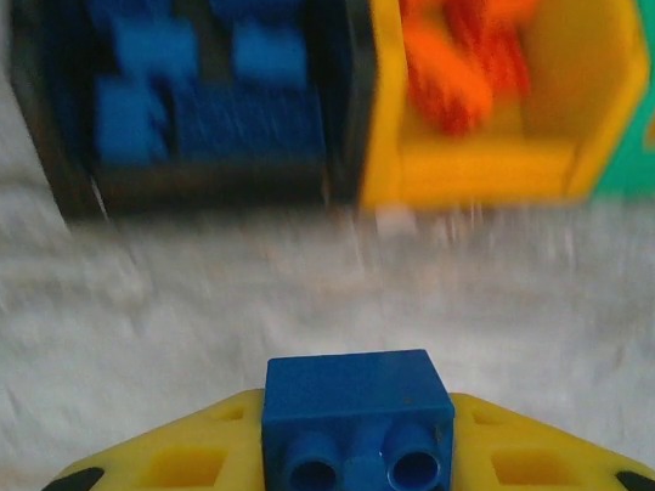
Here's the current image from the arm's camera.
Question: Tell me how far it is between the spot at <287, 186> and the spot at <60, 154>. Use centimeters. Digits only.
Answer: 8.4

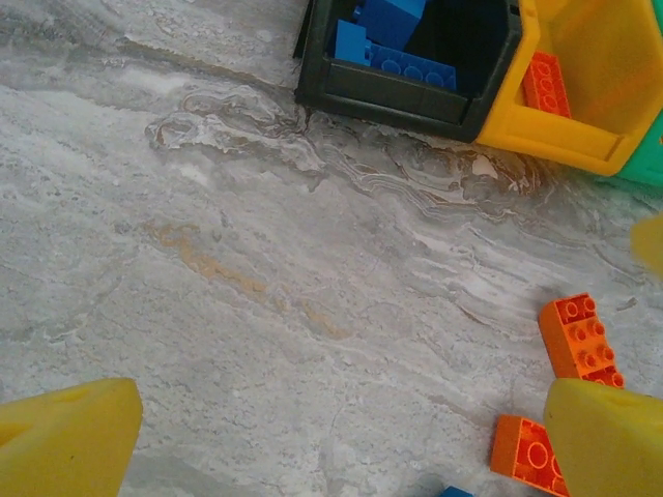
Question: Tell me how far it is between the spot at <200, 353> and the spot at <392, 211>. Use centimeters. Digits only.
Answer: 14.2

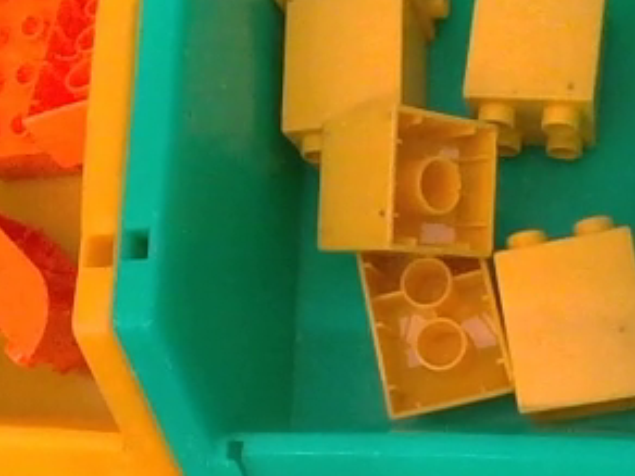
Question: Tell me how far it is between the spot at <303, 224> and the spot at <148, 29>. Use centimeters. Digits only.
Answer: 7.7

